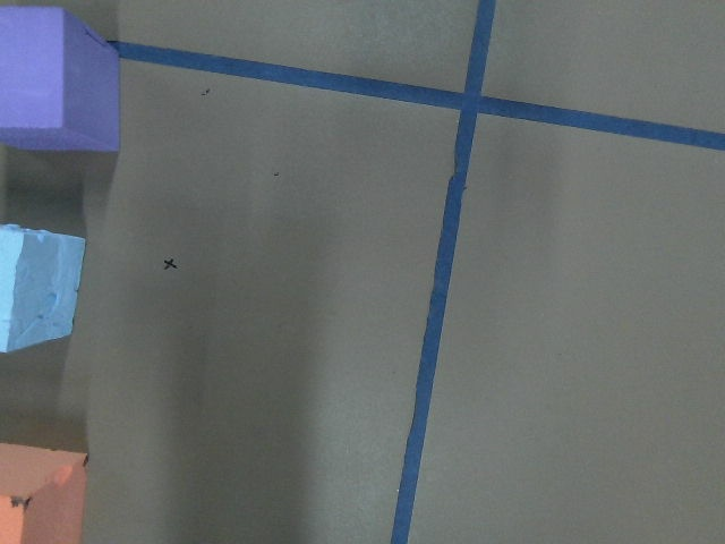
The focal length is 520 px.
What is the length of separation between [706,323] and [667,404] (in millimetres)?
54

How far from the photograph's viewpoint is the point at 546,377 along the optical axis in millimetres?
320

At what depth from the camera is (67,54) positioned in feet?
0.85

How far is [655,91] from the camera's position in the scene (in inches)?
12.36

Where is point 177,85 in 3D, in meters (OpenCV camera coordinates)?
(-0.112, -0.111, 0.315)

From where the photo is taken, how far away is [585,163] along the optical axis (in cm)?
31.6

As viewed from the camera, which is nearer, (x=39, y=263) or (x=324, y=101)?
(x=39, y=263)

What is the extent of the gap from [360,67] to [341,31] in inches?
0.96

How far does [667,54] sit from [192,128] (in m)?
0.29

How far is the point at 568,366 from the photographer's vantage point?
0.32 meters

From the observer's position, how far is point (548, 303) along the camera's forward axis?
31.9cm

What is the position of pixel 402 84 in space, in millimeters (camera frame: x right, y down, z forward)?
(23, -112, 314)

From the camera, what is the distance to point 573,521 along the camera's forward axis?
1.059ft

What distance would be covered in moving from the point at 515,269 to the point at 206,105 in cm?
21.1

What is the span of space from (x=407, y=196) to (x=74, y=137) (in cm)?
18.6

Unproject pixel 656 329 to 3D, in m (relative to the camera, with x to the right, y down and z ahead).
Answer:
(0.178, 0.036, 0.319)

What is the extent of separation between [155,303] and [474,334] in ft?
0.64

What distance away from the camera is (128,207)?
0.32 m

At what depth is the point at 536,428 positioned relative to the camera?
321 millimetres

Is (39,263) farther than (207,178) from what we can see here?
No
